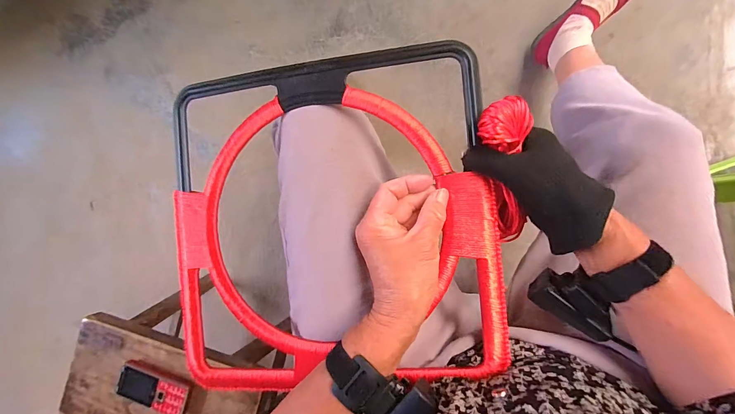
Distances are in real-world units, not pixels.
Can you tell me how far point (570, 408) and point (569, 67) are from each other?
621mm

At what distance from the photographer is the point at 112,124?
1084 millimetres

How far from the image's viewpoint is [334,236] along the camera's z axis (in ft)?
1.01

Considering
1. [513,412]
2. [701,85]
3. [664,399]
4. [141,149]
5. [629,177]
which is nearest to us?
[513,412]

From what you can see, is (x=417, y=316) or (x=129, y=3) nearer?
(x=417, y=316)

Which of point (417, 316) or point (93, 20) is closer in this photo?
point (417, 316)

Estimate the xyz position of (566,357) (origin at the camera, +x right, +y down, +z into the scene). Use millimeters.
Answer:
(186, 140, 294)

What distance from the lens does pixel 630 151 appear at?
390 millimetres

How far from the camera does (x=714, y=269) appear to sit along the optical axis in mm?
348

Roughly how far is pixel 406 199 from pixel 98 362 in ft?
2.25

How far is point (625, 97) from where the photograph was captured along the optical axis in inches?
18.36

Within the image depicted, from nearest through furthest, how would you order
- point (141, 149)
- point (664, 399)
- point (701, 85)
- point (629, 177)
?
1. point (664, 399)
2. point (629, 177)
3. point (701, 85)
4. point (141, 149)

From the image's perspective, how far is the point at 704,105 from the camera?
2.315ft

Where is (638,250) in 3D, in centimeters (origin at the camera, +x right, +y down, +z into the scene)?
(21.5, 3.5, 25.0)

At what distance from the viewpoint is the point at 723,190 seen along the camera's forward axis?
1.791 feet

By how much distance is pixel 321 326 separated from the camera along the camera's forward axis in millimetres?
328

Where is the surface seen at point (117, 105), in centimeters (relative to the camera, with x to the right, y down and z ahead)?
(-82.0, -33.3, 103.1)

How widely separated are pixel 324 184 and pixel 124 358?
1.858 ft

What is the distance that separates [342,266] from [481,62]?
71.4cm

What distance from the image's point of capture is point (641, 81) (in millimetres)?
736

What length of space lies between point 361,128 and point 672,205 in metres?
0.36

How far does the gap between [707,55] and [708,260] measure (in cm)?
66.9

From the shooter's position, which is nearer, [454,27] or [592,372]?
[592,372]
